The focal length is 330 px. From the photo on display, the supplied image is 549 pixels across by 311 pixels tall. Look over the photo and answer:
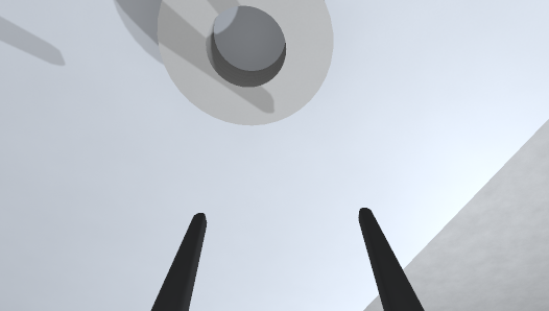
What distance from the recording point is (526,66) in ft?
0.51

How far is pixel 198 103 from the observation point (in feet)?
0.49

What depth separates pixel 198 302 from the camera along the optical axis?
273 millimetres

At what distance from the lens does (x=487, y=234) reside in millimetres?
1130

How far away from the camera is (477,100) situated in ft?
0.54

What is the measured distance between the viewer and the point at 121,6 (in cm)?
14.4
